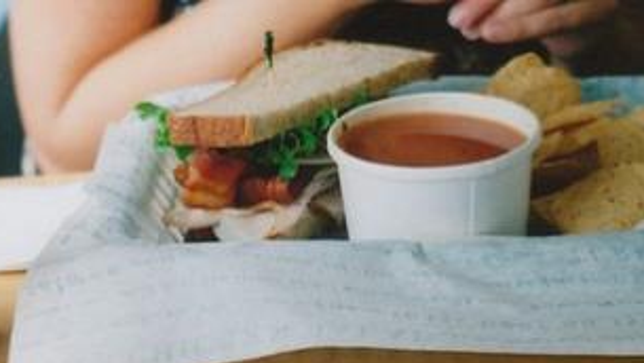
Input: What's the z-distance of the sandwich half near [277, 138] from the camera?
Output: Looking through the camera, the sandwich half near [277, 138] is about 0.809 meters away.
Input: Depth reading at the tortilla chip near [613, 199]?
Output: Relative to the camera, the tortilla chip near [613, 199] sits at a depth of 0.764 meters.
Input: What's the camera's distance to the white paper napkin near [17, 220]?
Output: In camera coordinates, the white paper napkin near [17, 220] has a depth of 0.816 meters.
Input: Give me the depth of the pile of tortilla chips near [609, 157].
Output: The distance between the camera and the pile of tortilla chips near [609, 157] comes out to 0.803 meters.
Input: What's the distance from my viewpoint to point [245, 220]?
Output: The picture puts point [245, 220] at a depth of 0.782 meters.
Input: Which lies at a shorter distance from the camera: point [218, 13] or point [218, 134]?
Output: Of the two, point [218, 13] and point [218, 134], the one nearest the camera is point [218, 134].
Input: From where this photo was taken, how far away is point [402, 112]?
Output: The distance between the camera and point [402, 112] comes out to 0.793 meters.
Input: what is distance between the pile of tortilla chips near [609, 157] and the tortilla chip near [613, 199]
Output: The estimated distance from the tortilla chip near [613, 199] to the pile of tortilla chips near [609, 157] is 0.045 meters.
